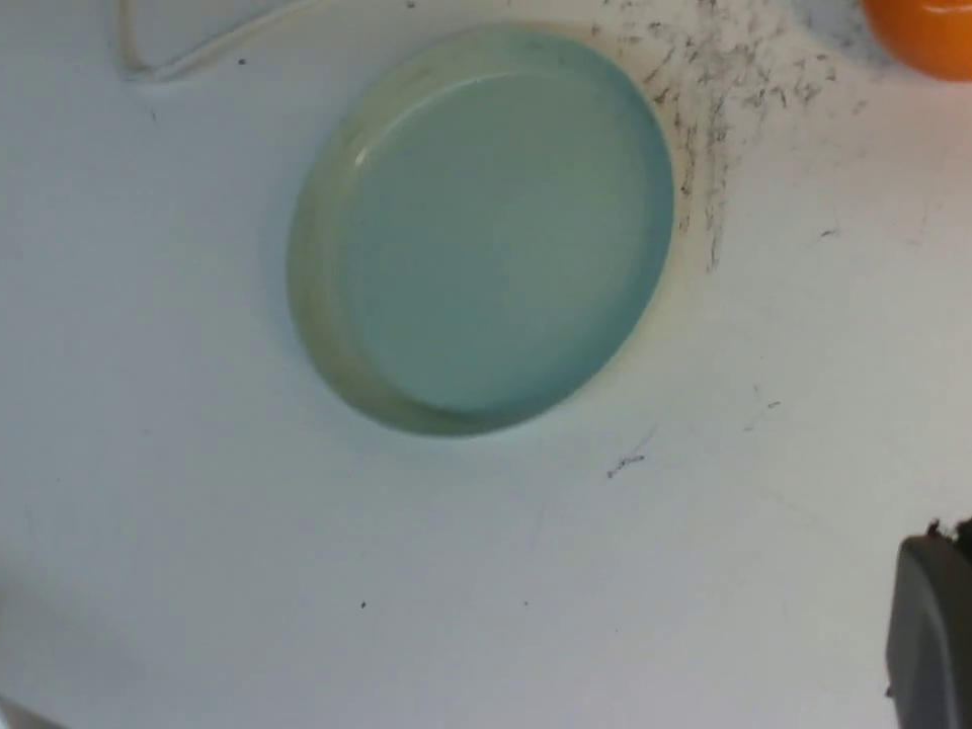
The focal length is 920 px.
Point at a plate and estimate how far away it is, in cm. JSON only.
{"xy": [481, 229], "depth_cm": 41.4}
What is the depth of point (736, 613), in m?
0.342
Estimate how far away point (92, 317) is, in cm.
49.4
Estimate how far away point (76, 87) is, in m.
0.539
